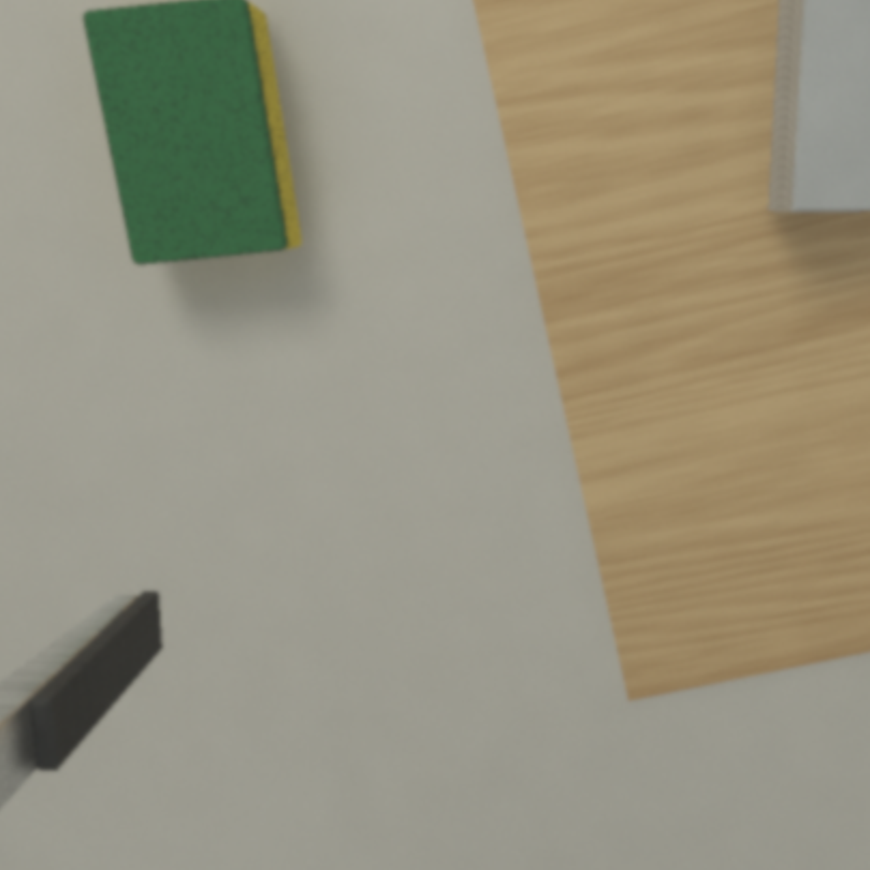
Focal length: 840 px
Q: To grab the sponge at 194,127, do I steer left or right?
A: Left.
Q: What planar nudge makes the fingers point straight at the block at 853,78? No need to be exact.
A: 11 cm to the right, then 10 cm up.
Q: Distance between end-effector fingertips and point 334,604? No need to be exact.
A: 29 cm.
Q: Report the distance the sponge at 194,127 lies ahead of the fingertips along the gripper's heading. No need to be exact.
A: 22 cm.
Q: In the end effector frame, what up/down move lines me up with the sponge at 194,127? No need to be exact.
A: 8 cm up.
